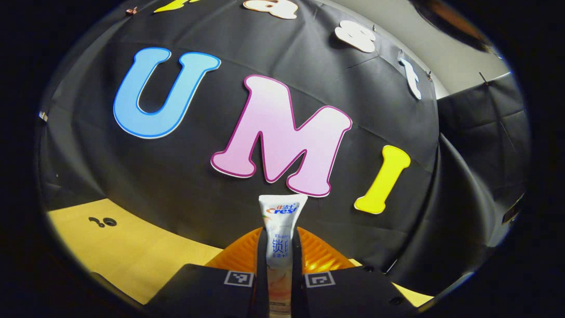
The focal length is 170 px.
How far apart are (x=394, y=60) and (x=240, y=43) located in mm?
712

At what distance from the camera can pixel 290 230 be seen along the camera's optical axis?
0.406 feet

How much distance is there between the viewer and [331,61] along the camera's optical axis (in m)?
0.466

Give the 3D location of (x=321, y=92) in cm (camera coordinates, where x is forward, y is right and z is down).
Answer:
(46.0, 11.8, -22.8)

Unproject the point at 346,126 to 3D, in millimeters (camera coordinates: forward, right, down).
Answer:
(488, 201, -117)

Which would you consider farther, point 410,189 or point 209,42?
point 410,189

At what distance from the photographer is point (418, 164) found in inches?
22.96

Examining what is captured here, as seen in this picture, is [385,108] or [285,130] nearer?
[285,130]

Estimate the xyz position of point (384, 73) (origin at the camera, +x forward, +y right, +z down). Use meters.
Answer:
(0.517, 0.432, -0.407)

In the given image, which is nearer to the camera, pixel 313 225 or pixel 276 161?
pixel 276 161

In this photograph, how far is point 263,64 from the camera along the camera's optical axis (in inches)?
16.01

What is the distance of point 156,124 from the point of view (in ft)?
1.111

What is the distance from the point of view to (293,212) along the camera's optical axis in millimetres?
138

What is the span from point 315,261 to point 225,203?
15.79 inches

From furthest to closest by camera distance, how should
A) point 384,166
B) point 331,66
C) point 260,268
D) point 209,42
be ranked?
point 384,166 > point 331,66 > point 209,42 > point 260,268

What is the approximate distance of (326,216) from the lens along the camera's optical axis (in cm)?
51.0

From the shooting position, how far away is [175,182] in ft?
1.282

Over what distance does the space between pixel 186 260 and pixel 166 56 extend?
2.279 ft

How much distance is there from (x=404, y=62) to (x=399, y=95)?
28.6 cm

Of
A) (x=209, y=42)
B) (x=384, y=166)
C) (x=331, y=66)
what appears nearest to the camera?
(x=209, y=42)

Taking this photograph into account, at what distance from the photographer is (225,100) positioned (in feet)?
1.272

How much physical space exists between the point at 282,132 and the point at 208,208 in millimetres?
321

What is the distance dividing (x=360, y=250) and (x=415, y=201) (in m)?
0.390
